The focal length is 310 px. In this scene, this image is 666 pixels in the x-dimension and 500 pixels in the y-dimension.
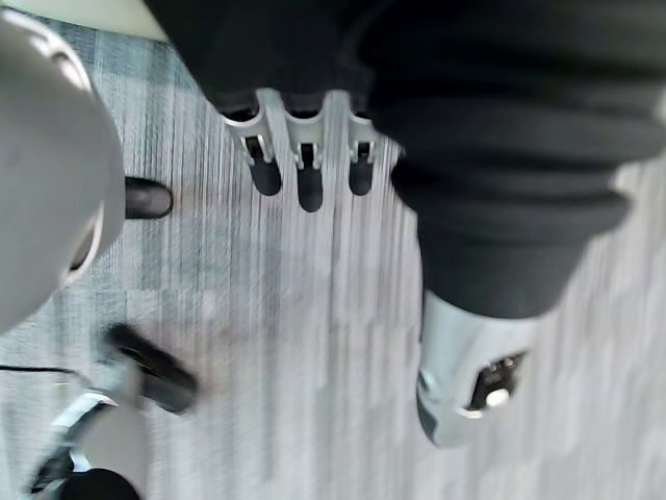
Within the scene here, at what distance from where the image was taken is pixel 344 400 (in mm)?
677

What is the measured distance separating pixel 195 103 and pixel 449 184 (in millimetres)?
592

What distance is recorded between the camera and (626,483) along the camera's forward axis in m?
1.054

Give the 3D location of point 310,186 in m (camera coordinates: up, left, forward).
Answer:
(0.043, 0.018, 0.189)

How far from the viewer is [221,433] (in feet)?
1.957

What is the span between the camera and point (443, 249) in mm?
110

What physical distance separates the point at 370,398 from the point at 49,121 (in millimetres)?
691

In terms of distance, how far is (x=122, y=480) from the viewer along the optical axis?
29.5 centimetres

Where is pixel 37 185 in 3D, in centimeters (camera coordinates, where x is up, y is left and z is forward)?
(3.8, 15.6, 16.2)

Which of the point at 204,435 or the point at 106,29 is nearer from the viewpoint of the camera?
the point at 106,29

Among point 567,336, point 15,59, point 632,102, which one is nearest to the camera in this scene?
point 632,102

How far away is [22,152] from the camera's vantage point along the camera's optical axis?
0.153 m

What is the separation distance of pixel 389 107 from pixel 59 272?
220 millimetres

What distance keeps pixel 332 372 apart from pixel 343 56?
2.170 feet

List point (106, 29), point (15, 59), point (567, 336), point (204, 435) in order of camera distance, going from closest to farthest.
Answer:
point (15, 59), point (106, 29), point (204, 435), point (567, 336)

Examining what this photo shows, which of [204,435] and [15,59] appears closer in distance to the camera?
[15,59]

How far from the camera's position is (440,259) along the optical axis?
0.112m

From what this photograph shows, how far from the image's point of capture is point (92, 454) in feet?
0.948

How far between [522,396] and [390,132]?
1.015 metres

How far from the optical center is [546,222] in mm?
72

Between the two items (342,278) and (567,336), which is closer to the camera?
(342,278)

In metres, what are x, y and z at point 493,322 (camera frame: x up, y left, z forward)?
(-0.024, -0.057, 0.117)

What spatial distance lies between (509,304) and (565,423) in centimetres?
111.2
